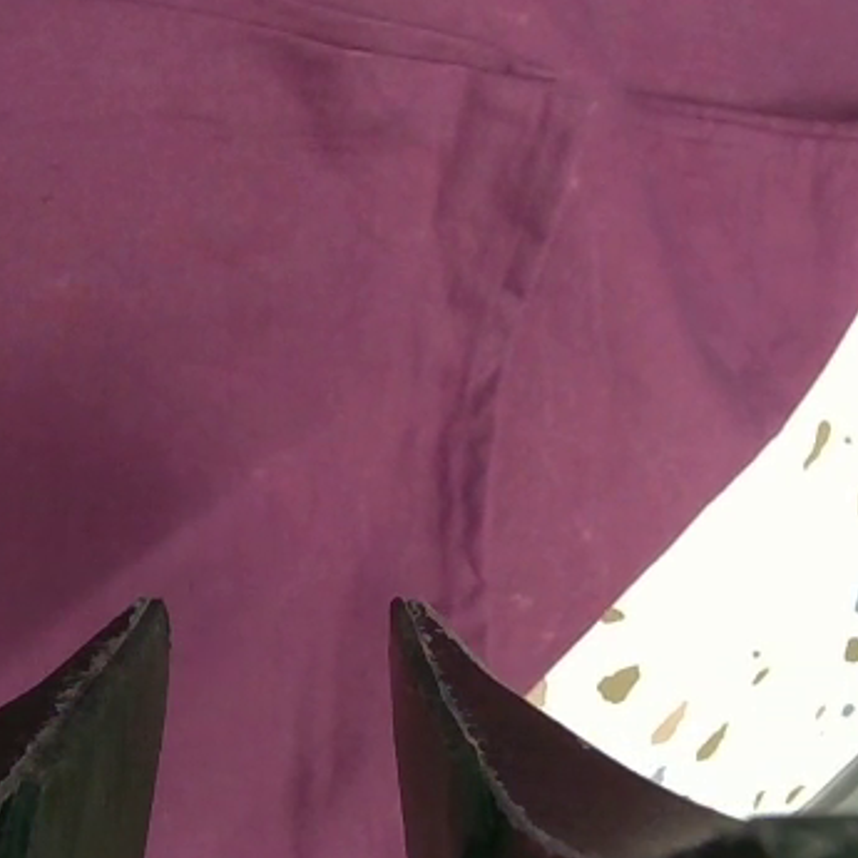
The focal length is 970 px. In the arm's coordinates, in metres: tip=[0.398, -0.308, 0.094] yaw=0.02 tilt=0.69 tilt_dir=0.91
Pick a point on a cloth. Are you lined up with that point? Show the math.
Cloth: pixel (277, 242)
Where the gripper would land if lowered straight down: (216, 545)
Gap right in the image ≈ 0.013 m
Gap up in the image ≈ 0.052 m
Image right, in the arm's axes = (cos(yaw), sin(yaw)) = (cos(0.02), sin(0.02)) = (1.000, 0.020)
Image up, in the arm's axes = (-sin(yaw), cos(yaw)) = (-0.020, 1.000)
Move = gap right * image right + gap up * image up = 0.013 * (1.000, 0.020) + 0.052 * (-0.020, 1.000) = (0.012, 0.052) m
New position = tip + move = (0.398, -0.308) + (0.012, 0.052) = (0.410, -0.256) m
Length of the move = sqrt(0.012^2 + 0.052^2) = 0.053 m
Lined up (within 0.02 m)? 0.053 >= 0.02, so no
